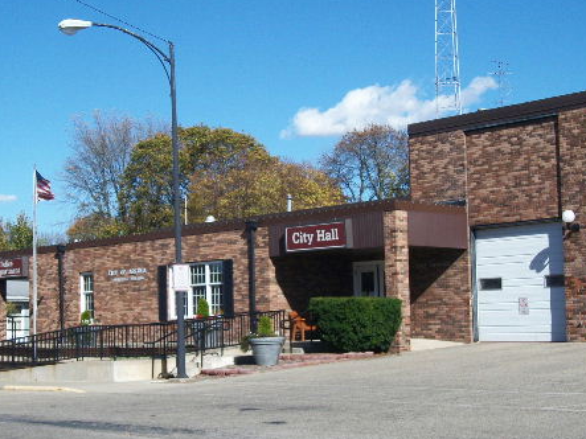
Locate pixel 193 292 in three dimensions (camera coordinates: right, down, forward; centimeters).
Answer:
(-338, 250, 3043)

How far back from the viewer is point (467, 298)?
85.0ft

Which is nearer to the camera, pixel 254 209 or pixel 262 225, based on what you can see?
pixel 262 225

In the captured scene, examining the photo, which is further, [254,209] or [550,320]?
[254,209]

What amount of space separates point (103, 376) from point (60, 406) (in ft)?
21.6

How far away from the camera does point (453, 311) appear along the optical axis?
85.9 ft

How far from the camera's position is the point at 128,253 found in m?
33.0

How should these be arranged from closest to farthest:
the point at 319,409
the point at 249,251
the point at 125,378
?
the point at 319,409, the point at 125,378, the point at 249,251

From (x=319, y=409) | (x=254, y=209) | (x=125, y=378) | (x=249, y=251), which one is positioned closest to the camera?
(x=319, y=409)

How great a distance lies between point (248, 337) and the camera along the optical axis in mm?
24156

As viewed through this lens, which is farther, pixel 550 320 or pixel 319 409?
pixel 550 320

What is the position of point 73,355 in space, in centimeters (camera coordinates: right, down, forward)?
(-692, 428, 2803)

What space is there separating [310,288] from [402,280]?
5217 millimetres

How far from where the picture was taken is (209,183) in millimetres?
55917

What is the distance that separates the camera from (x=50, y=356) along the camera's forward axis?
1147 inches

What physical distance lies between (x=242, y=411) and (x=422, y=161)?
14.2 m

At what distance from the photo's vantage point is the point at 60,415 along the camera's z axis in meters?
15.5

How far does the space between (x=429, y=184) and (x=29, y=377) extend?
13.1 meters

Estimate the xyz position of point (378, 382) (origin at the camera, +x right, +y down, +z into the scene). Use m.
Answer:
(1.71, 3.25, 17.83)

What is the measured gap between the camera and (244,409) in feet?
49.3

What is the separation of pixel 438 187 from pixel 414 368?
808 centimetres

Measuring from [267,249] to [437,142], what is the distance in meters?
6.00

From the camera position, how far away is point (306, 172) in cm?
6065
